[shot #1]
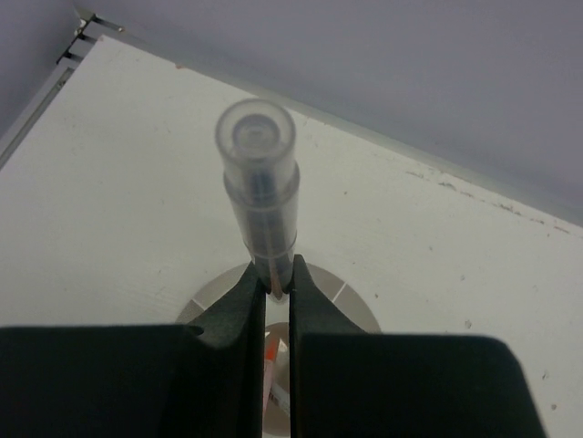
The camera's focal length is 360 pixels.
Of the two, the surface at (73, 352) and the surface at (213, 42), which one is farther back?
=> Of the surface at (73, 352) and the surface at (213, 42), the more remote from the camera is the surface at (213, 42).
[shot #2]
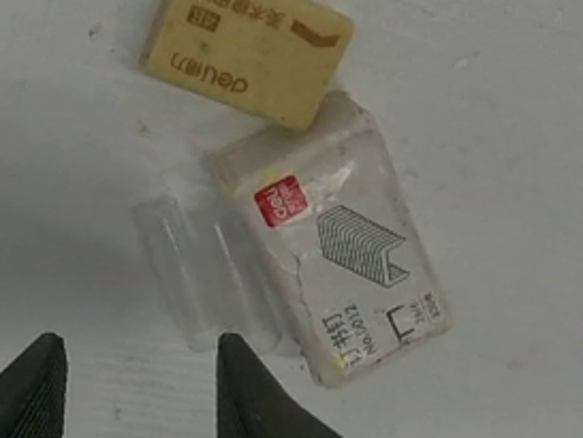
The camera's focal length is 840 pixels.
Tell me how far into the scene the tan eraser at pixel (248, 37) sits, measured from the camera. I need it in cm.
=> The tan eraser at pixel (248, 37) sits 14.6 cm from the camera.
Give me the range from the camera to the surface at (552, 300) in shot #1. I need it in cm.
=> The camera is separated from the surface at (552, 300) in shot #1 by 37.6 cm.
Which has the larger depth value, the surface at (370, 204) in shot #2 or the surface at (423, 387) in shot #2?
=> Of the two, the surface at (370, 204) in shot #2 and the surface at (423, 387) in shot #2, the farther is the surface at (423, 387) in shot #2.
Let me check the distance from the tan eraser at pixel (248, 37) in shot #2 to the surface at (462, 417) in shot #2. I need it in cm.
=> In the real scene, the tan eraser at pixel (248, 37) in shot #2 and the surface at (462, 417) in shot #2 are separated by 11.2 cm, point to point.
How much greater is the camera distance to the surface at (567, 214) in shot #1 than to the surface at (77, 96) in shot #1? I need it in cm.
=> The depth of the surface at (567, 214) in shot #1 minus the depth of the surface at (77, 96) in shot #1 comes out to 6.4 cm.
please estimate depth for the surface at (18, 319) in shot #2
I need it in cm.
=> The surface at (18, 319) in shot #2 has a depth from the camera of 16.9 cm.
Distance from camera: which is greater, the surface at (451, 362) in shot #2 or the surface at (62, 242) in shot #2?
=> Out of the surface at (451, 362) in shot #2 and the surface at (62, 242) in shot #2, the one further from the camera is the surface at (451, 362) in shot #2.
